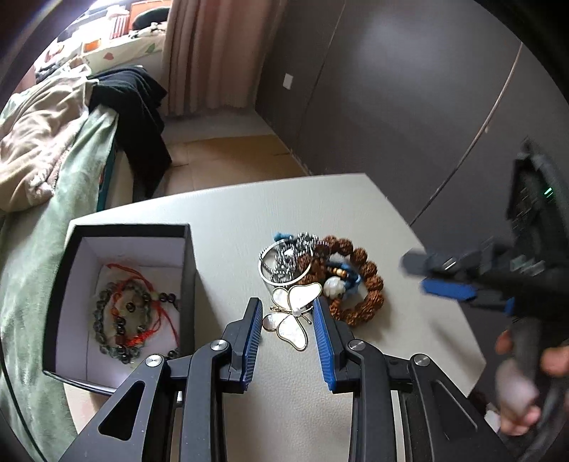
(1) Out of the table located at 231,213 and the butterfly brooch located at 292,320, which one is the farther away? Format: JSON
Solution: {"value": "table"}
(2) Find the distance between the surface at 425,322 and the camera. I need it in inches. Format: JSON
Solution: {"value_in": 7.8}
(3) Is the black box located at 117,245 or the surface at 441,127 the nearer one? Format: JSON
Solution: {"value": "black box located at 117,245"}
(4) depth from camera for the surface at 172,240
I need it in inches. Format: JSON
Solution: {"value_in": 5.5}
